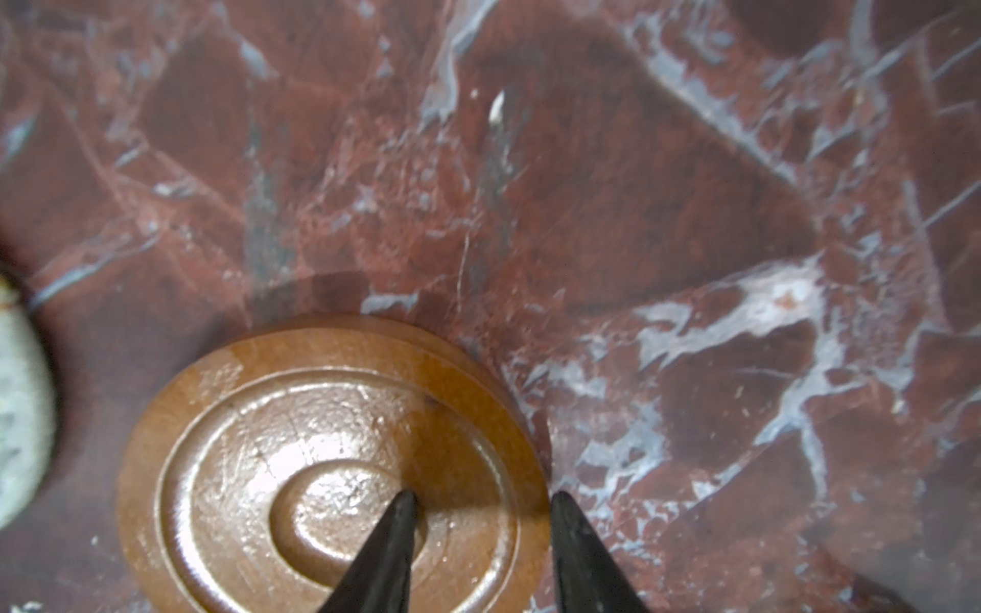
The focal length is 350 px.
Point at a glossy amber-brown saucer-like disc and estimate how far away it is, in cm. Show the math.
Position in the image: (284, 437)
Endpoints: (124, 466), (538, 463)
Span in the image = sqrt((538 - 124)^2 + (466 - 463)^2) = 414 px
Real span: about 9.6 cm
Distance = focal length * real span / span in the image = 350 * 9.6 / 414 = 8.1 cm
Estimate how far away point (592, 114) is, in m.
0.08
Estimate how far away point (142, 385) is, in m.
0.09
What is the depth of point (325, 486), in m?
0.09
